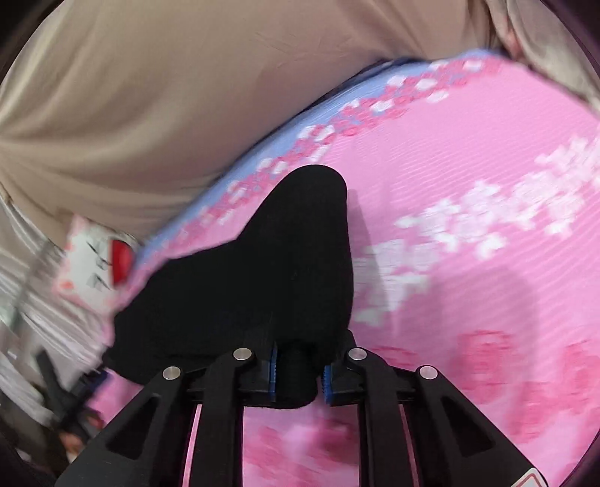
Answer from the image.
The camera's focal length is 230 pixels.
**Question:** Find the depth of point (118,166).
A) 0.37 metres
B) 0.18 metres
**Answer:** A

**Question:** Which has more distance from the camera: point (465,147) or point (407,109)?
A) point (465,147)
B) point (407,109)
**Answer:** B

**Question:** Which of point (335,422) or point (204,96) is the shorter distance from the camera?
A) point (204,96)
B) point (335,422)
**Answer:** B

**Question:** Of point (116,198) and point (393,272), which lies nearer to the camera?
A) point (393,272)
B) point (116,198)
**Answer:** A

**Question:** What is the direct line distance between point (465,147) and point (118,166)?
A) 0.59 metres
B) 0.28 metres
**Answer:** A

